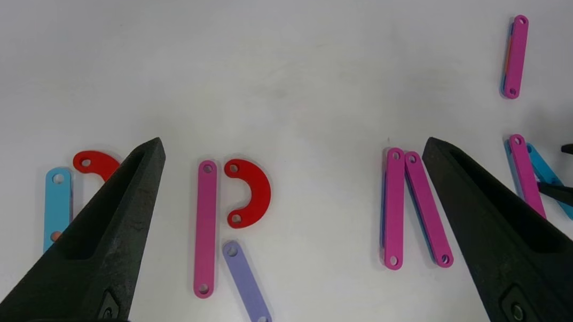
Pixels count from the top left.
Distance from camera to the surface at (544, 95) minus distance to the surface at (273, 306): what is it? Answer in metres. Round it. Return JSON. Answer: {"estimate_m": 0.15}
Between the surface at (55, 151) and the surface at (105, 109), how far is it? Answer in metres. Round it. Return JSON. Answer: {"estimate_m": 0.06}
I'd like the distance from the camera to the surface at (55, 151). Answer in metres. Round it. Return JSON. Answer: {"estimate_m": 0.31}
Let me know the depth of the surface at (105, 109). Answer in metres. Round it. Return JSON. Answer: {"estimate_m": 0.33}
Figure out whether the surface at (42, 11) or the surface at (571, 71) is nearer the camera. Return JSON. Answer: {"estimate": "surface at (42, 11)"}
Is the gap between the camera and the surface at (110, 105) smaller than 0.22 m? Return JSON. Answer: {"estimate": false}
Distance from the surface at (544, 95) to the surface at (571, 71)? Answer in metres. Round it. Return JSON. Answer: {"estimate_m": 0.07}
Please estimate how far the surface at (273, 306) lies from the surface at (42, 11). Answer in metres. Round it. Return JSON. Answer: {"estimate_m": 0.38}
